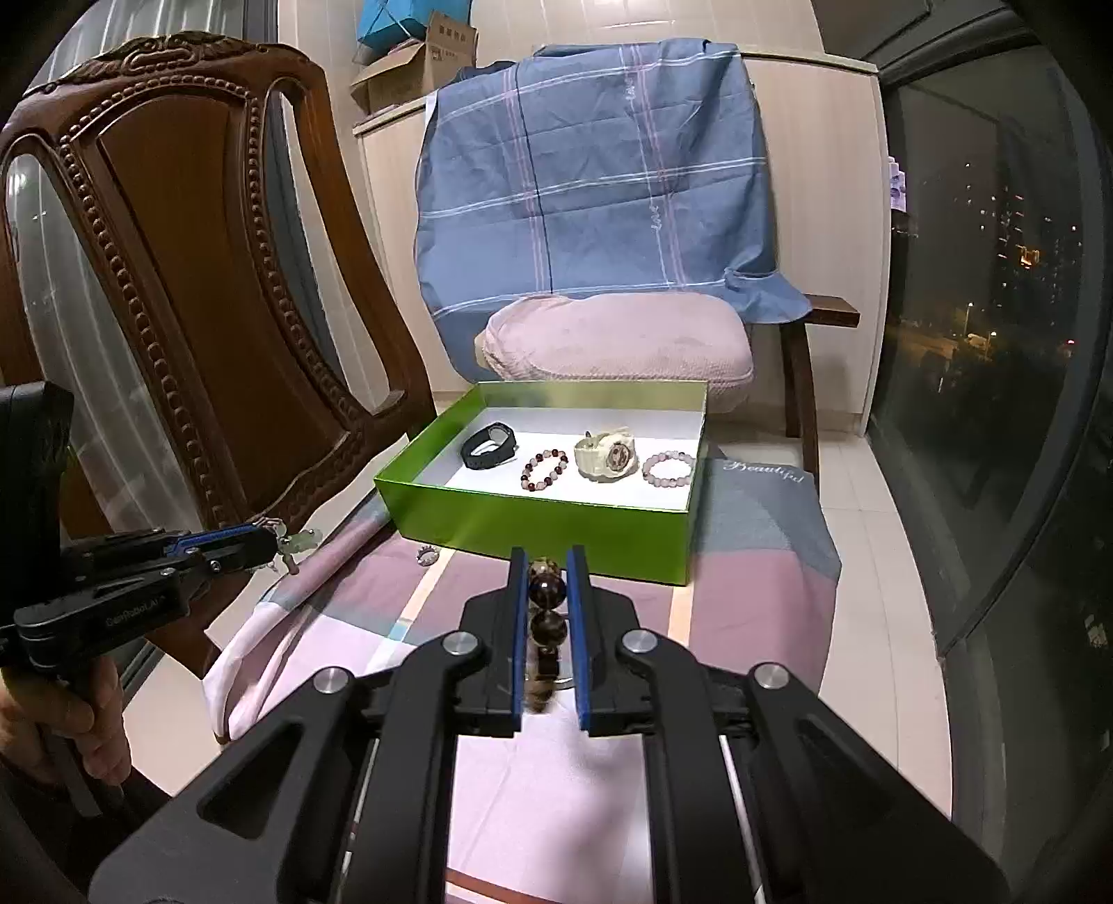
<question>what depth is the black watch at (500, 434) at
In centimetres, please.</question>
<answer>About 50.6 centimetres</answer>
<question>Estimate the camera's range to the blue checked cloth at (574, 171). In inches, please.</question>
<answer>About 36.4 inches</answer>
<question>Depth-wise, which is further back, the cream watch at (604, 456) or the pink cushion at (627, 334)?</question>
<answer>The pink cushion</answer>
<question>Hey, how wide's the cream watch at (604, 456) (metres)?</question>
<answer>About 0.061 metres</answer>
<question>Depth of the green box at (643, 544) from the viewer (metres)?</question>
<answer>About 0.289 metres</answer>
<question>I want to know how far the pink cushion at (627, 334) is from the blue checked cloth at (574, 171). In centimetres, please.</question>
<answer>About 66.3 centimetres</answer>
